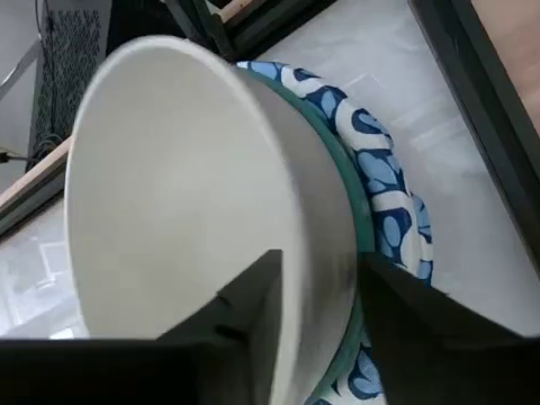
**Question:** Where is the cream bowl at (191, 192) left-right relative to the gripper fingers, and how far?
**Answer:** left by 6.0cm

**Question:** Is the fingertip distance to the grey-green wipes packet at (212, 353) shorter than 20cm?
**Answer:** not in view

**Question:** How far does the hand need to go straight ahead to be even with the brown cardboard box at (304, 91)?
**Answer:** not visible

